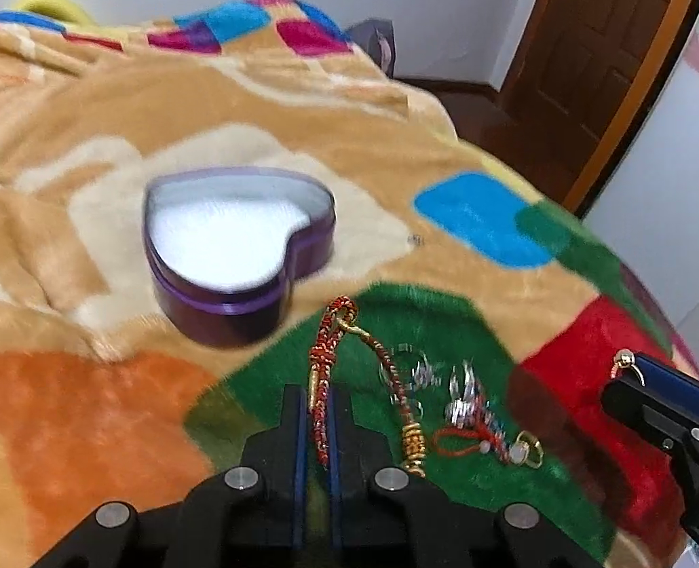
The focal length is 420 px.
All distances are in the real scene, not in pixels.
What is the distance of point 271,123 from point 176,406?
0.23 metres

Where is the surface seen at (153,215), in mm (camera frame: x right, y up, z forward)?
(-98, 35, 192)

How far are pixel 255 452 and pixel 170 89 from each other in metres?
0.30

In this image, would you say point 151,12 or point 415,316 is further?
point 151,12

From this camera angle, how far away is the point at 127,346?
6.53 inches

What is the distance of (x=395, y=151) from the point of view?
314 mm

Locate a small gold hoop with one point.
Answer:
(537,451)

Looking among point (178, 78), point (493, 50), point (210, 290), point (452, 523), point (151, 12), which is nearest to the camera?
point (452, 523)

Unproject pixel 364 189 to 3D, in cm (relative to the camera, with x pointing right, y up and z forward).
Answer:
(1.1, 6.5, 28.2)

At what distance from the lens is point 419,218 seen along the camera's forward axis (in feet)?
0.90

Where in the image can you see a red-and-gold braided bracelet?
[326,370]

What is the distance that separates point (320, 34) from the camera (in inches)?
24.78

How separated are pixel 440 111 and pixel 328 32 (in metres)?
0.27

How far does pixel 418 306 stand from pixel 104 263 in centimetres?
16.6

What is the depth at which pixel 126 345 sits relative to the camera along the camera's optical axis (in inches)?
6.52

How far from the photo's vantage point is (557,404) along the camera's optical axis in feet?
0.61

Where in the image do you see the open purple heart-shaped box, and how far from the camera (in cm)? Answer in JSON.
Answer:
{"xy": [236, 248], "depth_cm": 19.4}

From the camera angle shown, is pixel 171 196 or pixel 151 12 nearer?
pixel 171 196

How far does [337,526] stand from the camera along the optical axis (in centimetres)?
6.9

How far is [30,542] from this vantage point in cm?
7.6
